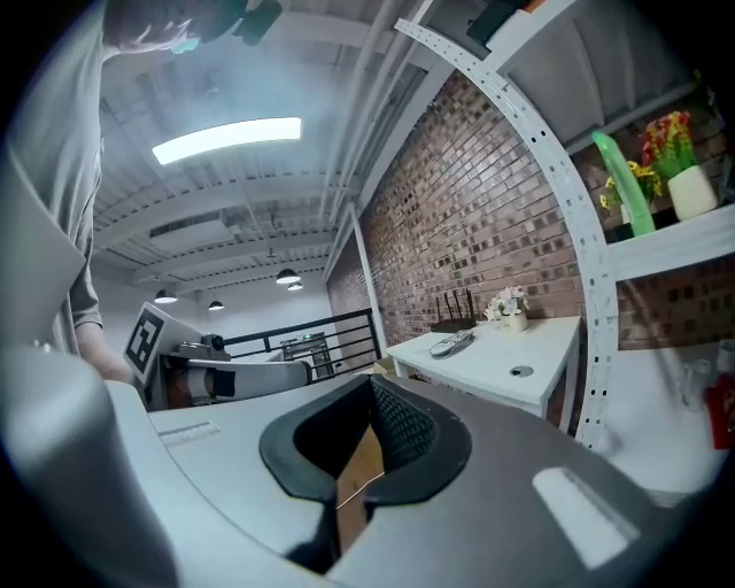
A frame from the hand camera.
(1) which is nearer, point x=310, y=288 or point x=496, y=285
[a] point x=496, y=285
[b] point x=310, y=288
Solution: a
(2) What's the distance from my viewpoint to the bag at x=454, y=342?
[a] 0.67 metres
[b] 1.12 metres
[c] 1.88 metres
[d] 0.40 metres
Solution: a
(3) Quick one: depth of point x=454, y=322?
[a] 1.93 metres
[b] 0.53 metres
[c] 1.01 metres
[d] 0.28 metres
Solution: c
(4) Let me know whether point x=285, y=373 is farther from the camera than 0.2 metres.
[a] Yes
[b] No
Solution: b
